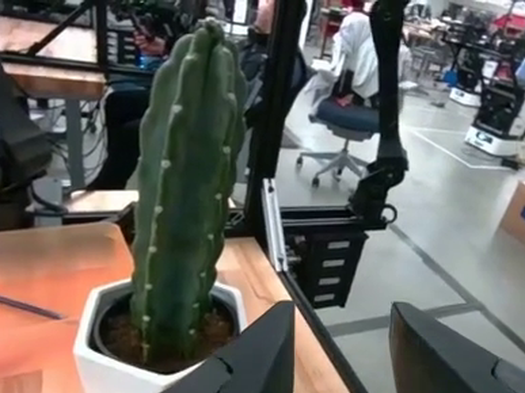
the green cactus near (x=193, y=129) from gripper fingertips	202 mm
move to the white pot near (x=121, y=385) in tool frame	148 mm to the left / 148 mm down / 169 mm forward
